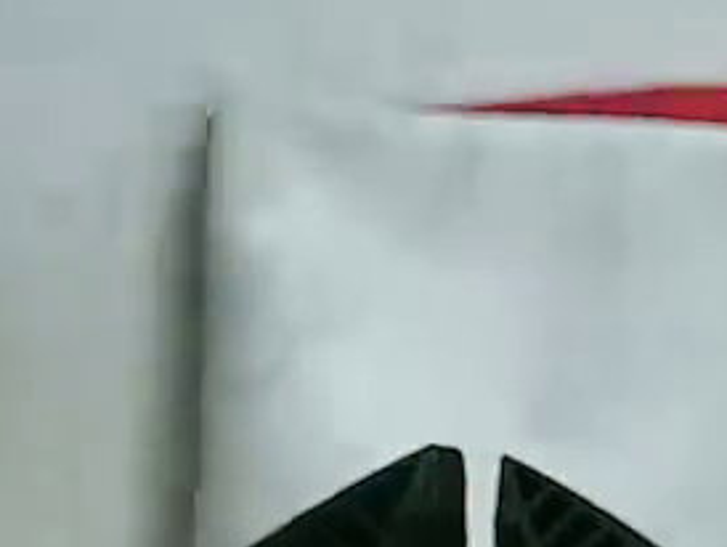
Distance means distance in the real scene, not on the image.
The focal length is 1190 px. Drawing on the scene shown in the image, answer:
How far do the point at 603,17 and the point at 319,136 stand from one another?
91 millimetres

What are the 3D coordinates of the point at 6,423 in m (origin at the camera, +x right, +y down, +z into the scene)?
(-0.082, 0.035, 0.291)

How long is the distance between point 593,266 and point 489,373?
3.8cm

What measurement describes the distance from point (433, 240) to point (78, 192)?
0.300ft

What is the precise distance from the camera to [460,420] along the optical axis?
26.1 centimetres

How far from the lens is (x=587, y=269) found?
0.28m

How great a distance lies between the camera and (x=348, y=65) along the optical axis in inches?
12.32

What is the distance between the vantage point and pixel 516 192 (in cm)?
27.8

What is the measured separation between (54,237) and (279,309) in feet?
0.24

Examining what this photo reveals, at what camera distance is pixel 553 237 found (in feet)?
0.91

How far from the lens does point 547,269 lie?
0.28 metres

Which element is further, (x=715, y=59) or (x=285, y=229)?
(x=715, y=59)

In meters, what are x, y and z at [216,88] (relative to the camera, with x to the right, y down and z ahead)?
(-0.036, -0.046, 0.311)

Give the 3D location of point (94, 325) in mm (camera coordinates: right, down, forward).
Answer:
(-63, 12, 296)

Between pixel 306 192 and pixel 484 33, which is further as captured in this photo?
pixel 484 33

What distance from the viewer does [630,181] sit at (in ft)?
0.96

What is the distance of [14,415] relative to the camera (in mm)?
291

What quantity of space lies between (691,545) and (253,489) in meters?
0.10

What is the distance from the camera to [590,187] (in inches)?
11.26

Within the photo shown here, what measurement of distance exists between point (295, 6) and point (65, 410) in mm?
116
